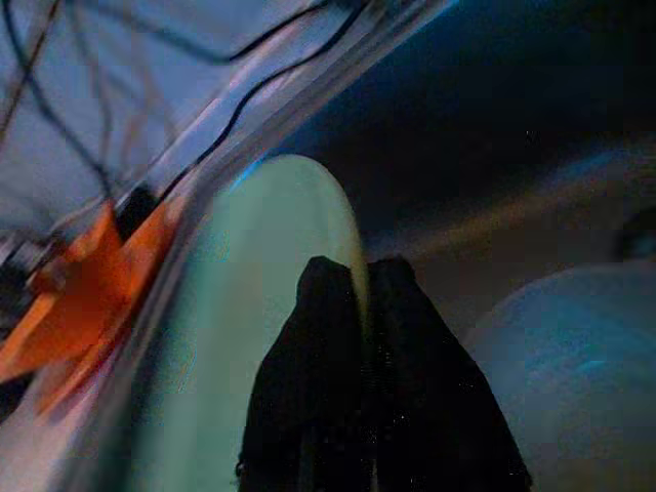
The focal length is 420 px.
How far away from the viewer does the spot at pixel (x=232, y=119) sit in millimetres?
458 mm

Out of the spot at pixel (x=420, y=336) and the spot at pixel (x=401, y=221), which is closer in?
The spot at pixel (x=420, y=336)

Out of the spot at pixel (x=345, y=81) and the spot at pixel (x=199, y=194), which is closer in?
The spot at pixel (x=345, y=81)

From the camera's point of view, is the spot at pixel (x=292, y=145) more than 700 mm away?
No

